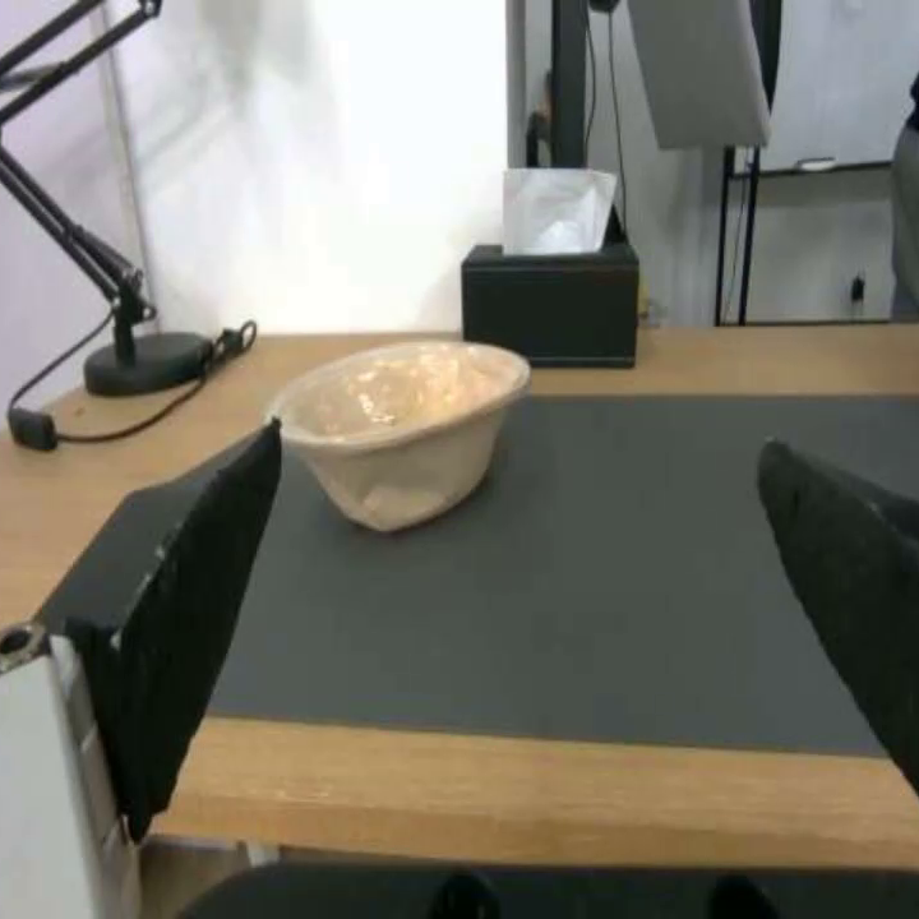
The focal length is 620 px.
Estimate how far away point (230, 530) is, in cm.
10.9
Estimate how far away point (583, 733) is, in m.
0.28
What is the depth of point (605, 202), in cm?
71.5
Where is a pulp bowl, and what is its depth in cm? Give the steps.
Location: (400, 429)
Endpoints: (305, 467), (528, 389)
Size in the image = √((528 - 305)² + (467 - 389)²) = 236 px
Physical size ≈ 15.7 cm
Distance from the camera = focal length · physical size / size in the image = 620 · 15.7 / 236 = 41.2 cm
